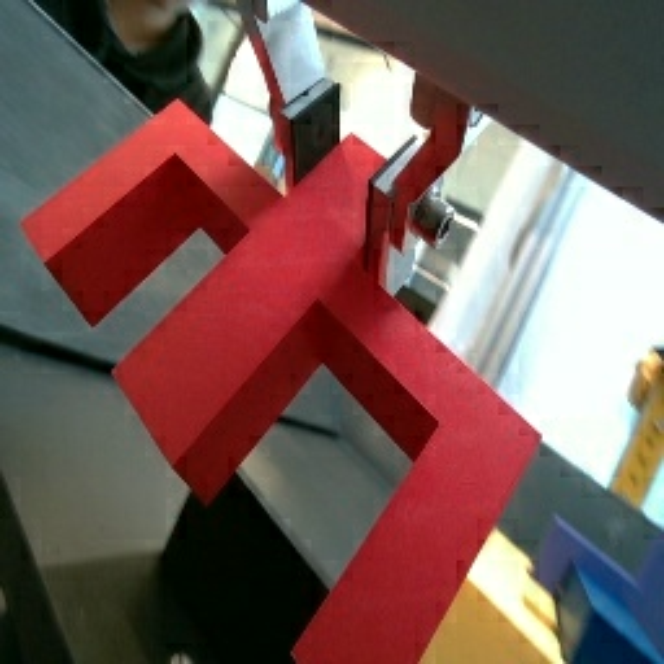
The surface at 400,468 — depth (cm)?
Roughly 55.5 cm
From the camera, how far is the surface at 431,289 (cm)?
Roughly 230.4 cm
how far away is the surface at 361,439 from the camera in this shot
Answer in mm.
Roughly 582 mm
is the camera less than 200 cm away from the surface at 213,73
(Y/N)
N
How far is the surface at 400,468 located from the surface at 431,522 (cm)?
Roughly 48.2 cm
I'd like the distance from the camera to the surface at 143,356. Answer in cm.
Roughly 11.1 cm
